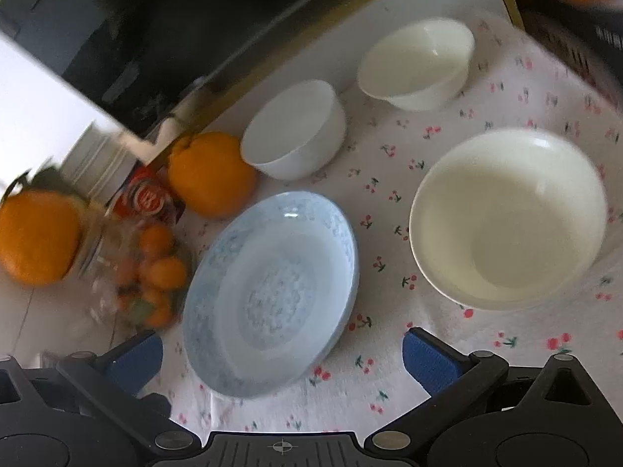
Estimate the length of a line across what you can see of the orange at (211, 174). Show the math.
Actual size ≈ 7.5 cm
Opposite edges: (177, 193), (241, 158)
Size in pixels = √((241 - 177)² + (193 - 158)²) = 73 px
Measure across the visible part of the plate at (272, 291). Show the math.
Actual size ≈ 16.6 cm
Opposite edges: (208, 385), (336, 206)
Size in pixels = √((336 - 208)² + (385 - 206)²) = 220 px
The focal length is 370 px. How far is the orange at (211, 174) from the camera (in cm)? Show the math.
Depth = focal length · actual size / size in pixels = 370 · 7.5 / 73 = 38.0 cm
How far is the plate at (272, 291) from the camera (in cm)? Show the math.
Depth = focal length · actual size / size in pixels = 370 · 16.6 / 220 = 27.9 cm
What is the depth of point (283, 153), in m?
0.362
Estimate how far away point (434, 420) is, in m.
0.061
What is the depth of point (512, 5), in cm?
31.5
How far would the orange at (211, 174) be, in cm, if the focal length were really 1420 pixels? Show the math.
Depth = focal length · actual size / size in pixels = 1420 · 7.5 / 73 = 145.9 cm
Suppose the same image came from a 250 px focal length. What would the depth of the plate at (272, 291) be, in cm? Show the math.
Depth = focal length · actual size / size in pixels = 250 · 16.6 / 220 = 18.9 cm
